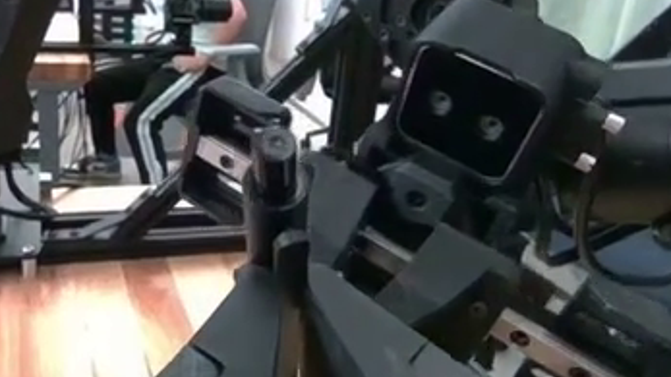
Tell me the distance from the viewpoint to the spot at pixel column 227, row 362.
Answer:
Approximately 6.9 cm.
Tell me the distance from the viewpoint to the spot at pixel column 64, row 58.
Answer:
Approximately 140.1 cm.
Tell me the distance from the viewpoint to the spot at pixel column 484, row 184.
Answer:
Approximately 23.5 cm.
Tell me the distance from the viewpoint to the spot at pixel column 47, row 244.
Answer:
Approximately 54.4 cm.
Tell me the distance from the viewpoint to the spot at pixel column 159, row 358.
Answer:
Approximately 45.2 cm.
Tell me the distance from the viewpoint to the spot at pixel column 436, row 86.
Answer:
Approximately 23.4 cm.
